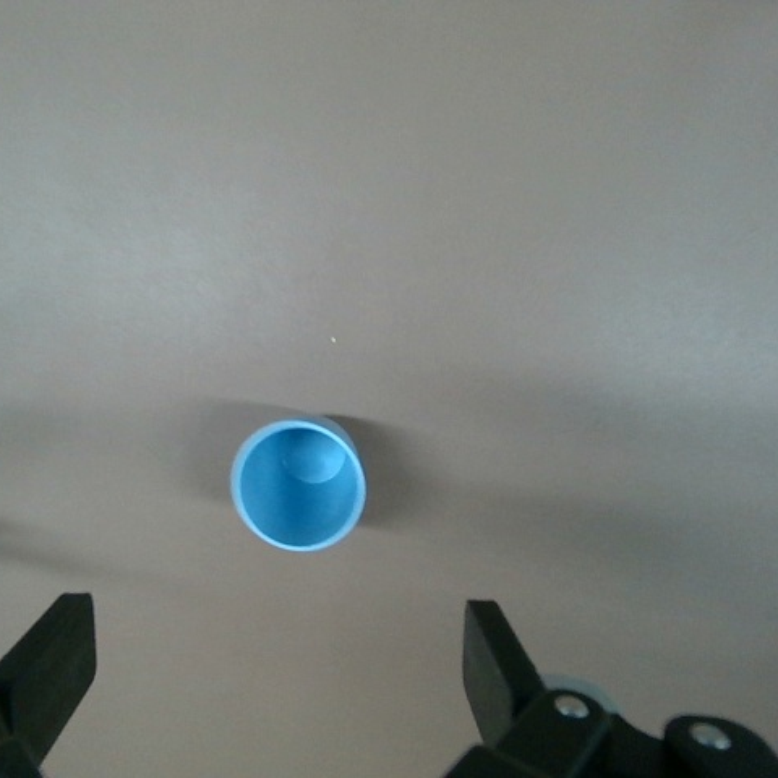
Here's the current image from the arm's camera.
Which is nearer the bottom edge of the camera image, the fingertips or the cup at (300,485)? The fingertips are nearer the bottom of the camera image than the cup at (300,485).
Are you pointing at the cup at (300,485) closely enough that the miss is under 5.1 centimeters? yes
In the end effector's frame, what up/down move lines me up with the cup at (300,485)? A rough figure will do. It's 3 centimeters down in the gripper's frame.
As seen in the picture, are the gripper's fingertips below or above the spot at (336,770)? In the picture, the gripper's fingertips are above the spot at (336,770).
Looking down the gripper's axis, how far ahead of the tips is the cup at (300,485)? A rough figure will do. About 31 centimeters, forward only.
